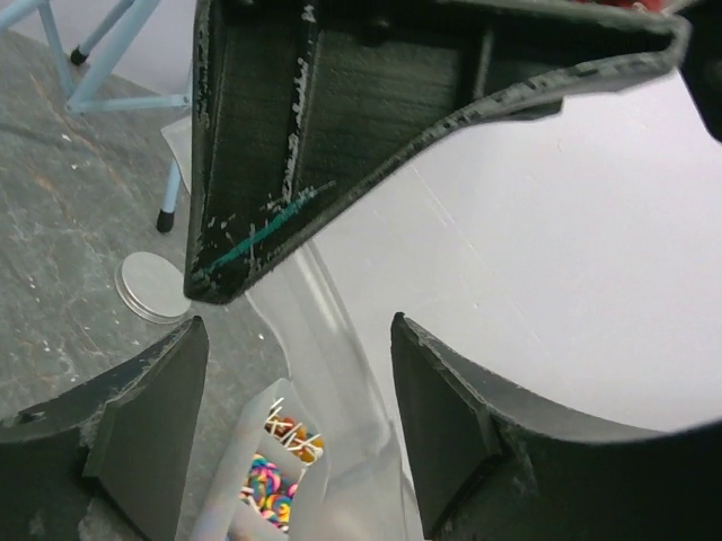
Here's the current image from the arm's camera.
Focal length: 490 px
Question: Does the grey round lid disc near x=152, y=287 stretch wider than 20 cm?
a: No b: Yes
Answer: a

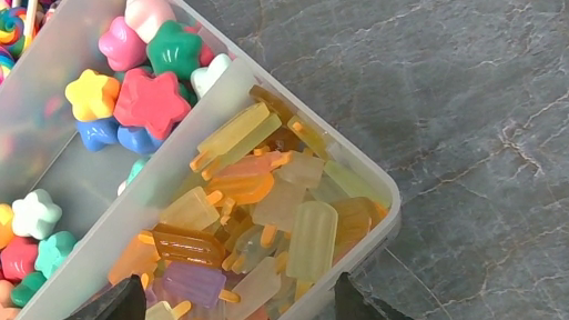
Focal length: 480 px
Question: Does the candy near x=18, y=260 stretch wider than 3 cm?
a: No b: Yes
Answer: a

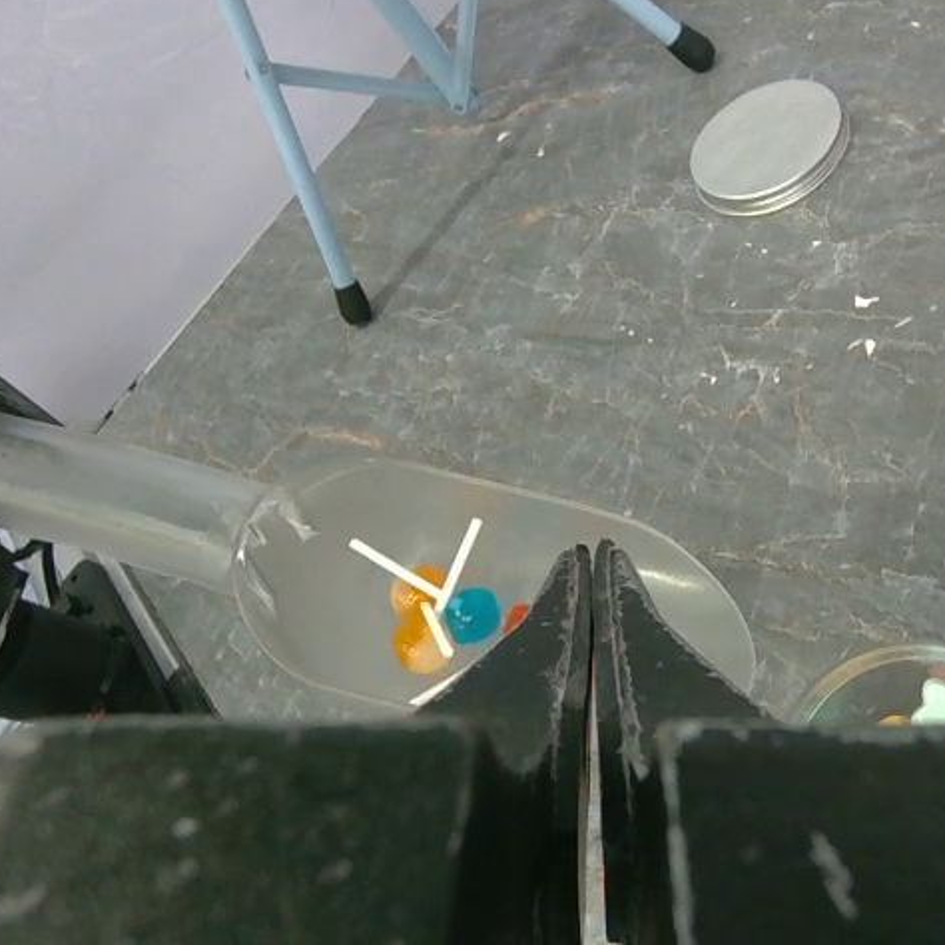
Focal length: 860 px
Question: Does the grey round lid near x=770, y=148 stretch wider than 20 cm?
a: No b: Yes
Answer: a

